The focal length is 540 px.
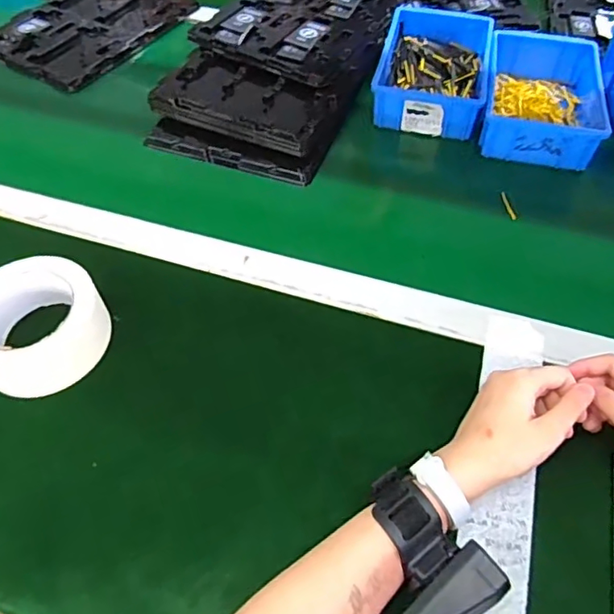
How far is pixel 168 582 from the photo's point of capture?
404 mm

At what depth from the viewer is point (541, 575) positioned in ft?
1.334

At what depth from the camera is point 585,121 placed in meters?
0.681

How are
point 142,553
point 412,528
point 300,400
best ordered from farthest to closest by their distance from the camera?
point 300,400, point 142,553, point 412,528

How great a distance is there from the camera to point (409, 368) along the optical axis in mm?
492

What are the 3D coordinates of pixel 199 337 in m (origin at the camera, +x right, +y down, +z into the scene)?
(-0.100, 0.026, 0.514)

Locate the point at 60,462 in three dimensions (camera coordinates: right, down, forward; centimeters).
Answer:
(-19.8, 12.2, 45.8)

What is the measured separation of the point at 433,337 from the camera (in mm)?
507

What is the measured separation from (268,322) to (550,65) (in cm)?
55.7

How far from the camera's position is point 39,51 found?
0.770 meters

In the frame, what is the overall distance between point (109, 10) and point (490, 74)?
60.5 centimetres

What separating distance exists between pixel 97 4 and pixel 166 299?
0.607 m

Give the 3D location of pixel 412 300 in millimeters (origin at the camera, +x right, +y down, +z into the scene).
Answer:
(102, -7, 529)

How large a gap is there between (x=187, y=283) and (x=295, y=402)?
16.1 centimetres

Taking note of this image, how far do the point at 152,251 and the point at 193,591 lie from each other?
306mm

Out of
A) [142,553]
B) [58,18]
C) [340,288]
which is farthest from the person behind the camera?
[58,18]

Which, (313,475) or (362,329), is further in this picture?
(362,329)

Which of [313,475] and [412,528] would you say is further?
[313,475]

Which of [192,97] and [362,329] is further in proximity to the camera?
[192,97]

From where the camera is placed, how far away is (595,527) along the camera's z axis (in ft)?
1.387

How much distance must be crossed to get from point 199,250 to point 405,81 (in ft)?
1.255

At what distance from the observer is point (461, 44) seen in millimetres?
738

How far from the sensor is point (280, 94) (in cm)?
67.2
